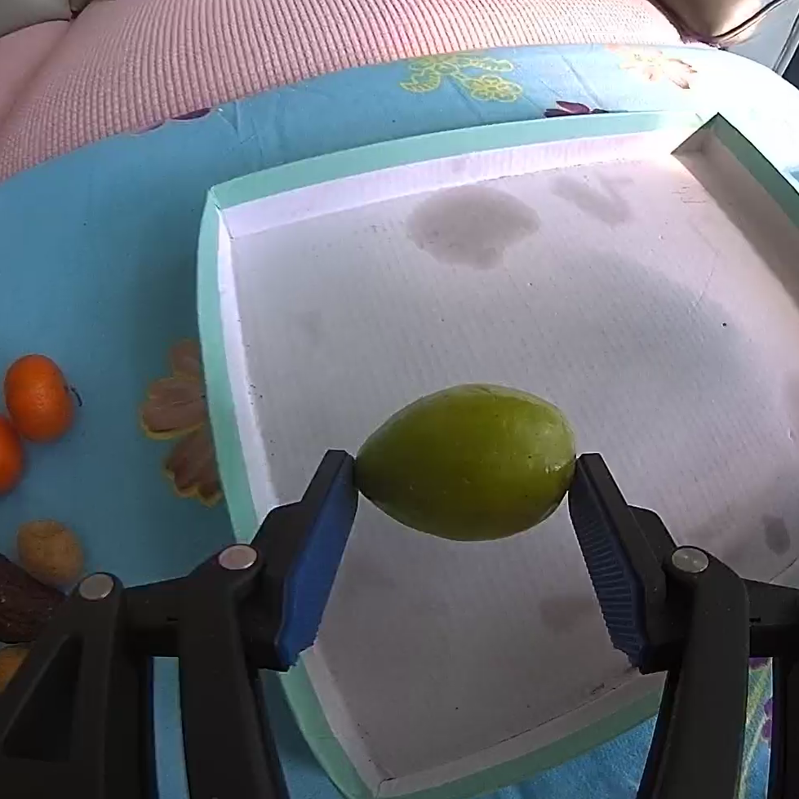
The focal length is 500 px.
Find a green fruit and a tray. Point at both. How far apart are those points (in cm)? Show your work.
Green fruit: pixel (469, 459), depth ≈ 10.4 cm
Tray: pixel (632, 268), depth ≈ 22.1 cm
Gap in the image plane ≈ 9.6 cm
Depth gap = 22.1 − 10.4 = 11.7 cm
Straight-line distance = √(gap in the image plane² + depth gap²) = √(9.6² + 11.7²) = 15.1 cm
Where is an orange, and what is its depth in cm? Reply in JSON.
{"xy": [38, 401], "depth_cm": 13.8}
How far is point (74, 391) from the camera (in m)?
0.164
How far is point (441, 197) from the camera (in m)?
0.234
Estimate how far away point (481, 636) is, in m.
0.135
